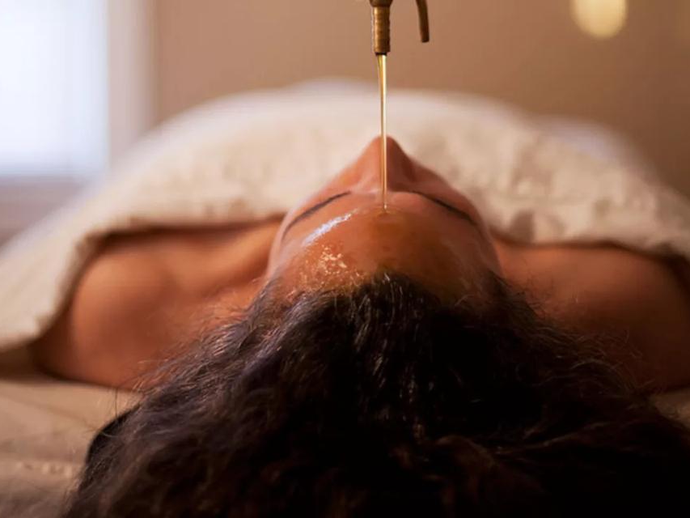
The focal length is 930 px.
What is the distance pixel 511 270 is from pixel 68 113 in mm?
1211

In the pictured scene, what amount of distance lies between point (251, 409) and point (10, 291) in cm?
61

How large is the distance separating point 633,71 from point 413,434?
5.00 feet

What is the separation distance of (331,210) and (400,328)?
0.23m

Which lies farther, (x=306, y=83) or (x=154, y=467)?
(x=306, y=83)

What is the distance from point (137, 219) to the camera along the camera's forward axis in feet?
3.44

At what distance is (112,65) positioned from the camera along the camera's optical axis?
1.88 m

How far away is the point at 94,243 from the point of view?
3.41ft

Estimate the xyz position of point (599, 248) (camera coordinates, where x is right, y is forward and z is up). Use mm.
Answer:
(280, 1023, 12)

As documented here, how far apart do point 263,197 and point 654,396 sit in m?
0.50

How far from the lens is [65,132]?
1909mm

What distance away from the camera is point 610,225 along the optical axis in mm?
1012

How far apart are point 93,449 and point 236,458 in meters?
0.22

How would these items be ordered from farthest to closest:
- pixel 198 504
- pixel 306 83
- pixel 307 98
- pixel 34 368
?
pixel 306 83
pixel 307 98
pixel 34 368
pixel 198 504

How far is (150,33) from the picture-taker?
6.25ft

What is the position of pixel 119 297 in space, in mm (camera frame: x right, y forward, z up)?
(-239, 984, -41)

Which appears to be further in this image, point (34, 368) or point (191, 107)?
point (191, 107)

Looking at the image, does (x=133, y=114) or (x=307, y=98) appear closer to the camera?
(x=307, y=98)

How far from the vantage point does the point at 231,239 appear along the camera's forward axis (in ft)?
3.55

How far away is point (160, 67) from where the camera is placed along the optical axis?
1937 mm

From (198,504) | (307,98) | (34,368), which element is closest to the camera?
(198,504)

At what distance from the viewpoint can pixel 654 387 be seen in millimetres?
844

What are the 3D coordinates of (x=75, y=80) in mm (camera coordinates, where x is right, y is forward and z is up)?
(-545, 1885, 361)
